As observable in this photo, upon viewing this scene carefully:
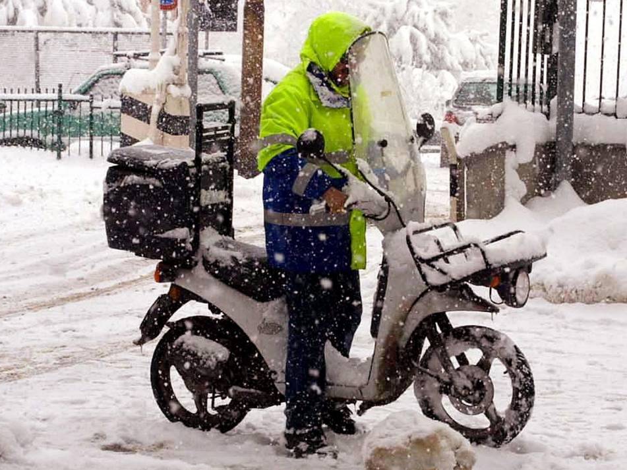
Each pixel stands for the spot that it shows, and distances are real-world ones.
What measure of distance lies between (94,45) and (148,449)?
3215cm

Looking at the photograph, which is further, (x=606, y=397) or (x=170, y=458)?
(x=606, y=397)

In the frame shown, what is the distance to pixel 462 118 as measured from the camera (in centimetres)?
2354

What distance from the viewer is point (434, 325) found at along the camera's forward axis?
5.96m

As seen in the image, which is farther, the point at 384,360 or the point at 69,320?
the point at 69,320

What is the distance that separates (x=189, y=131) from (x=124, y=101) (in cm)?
279

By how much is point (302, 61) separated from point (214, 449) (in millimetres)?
1795

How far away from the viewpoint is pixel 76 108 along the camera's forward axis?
22.8 meters

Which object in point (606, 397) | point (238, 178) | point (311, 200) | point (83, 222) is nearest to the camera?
point (311, 200)

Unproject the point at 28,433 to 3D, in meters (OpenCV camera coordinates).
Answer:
(-1.27, 0.88, 5.98)

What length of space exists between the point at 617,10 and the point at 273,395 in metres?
40.3

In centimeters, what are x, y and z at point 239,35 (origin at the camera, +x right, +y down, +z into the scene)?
(-245, -664, 4466)

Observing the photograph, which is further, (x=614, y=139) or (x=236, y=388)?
(x=614, y=139)

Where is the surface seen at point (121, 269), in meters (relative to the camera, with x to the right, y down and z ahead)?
(-1.64, 0.29, 11.51)

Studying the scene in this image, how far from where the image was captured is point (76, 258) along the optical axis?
1193 centimetres

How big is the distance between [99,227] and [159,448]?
319 inches

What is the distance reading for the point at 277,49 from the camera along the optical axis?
1759 inches

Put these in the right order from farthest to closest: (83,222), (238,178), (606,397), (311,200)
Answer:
1. (238,178)
2. (83,222)
3. (606,397)
4. (311,200)

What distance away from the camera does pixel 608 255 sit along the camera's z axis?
9.95 meters

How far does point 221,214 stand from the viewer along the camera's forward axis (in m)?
6.48

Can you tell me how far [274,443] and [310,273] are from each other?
0.87m

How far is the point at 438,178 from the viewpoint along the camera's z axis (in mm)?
20543

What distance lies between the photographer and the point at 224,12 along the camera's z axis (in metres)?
18.3
